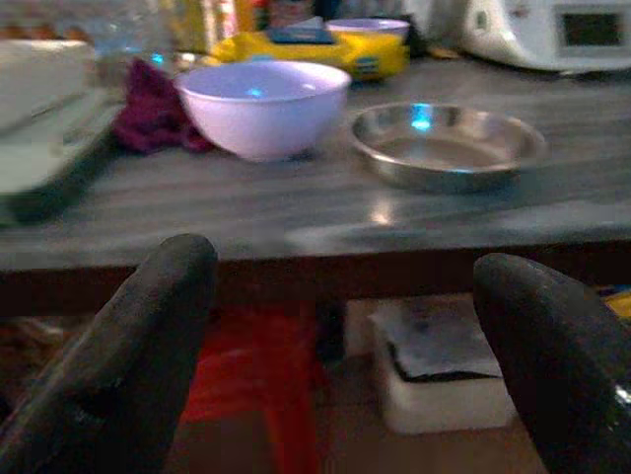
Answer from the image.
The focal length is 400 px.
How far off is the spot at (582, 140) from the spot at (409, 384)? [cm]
approximately 52.1 cm

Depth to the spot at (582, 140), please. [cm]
approximately 41.8 cm

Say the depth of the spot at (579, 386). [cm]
approximately 6.4 cm

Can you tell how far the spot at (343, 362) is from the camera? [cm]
approximately 104.6 cm

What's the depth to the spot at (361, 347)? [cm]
approximately 96.1 cm

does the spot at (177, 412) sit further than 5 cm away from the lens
yes

